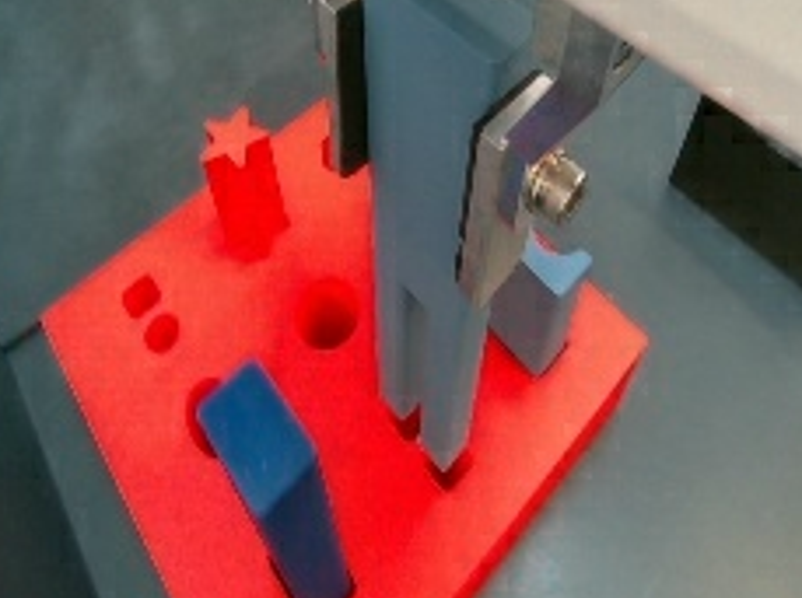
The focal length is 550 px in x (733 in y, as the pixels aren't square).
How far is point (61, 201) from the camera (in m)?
0.355
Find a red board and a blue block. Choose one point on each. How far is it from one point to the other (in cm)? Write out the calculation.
Red board: pixel (418, 550), depth: about 23.5 cm
Blue block: pixel (271, 463), depth: about 14.6 cm
Gap in the image plane: about 6.4 cm
Depth gap = 23.5 - 14.6 = 8.9 cm
Straight-line distance = sqrt(gap in the image plane^2 + depth gap^2) = sqrt(6.4^2 + 8.9^2) = 11.0 cm
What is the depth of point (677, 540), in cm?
28.2
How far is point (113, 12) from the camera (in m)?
0.361
